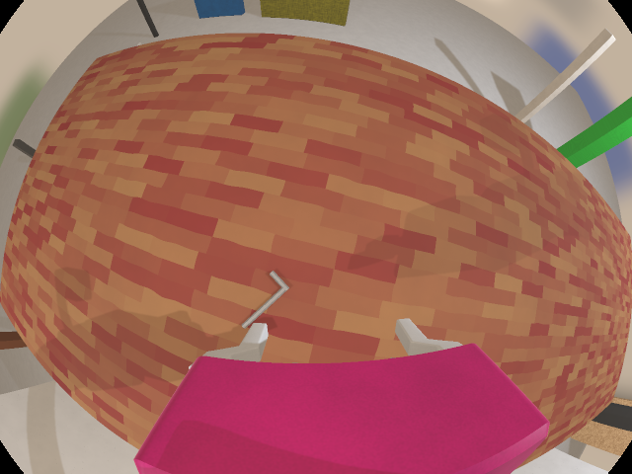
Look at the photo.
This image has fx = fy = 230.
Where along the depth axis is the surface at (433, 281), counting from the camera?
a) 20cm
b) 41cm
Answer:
a) 20cm
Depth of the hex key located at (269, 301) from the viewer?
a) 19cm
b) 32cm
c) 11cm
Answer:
a) 19cm
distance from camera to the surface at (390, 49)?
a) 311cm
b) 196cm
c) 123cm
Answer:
c) 123cm
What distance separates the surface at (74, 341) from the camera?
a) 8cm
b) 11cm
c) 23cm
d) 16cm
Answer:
d) 16cm
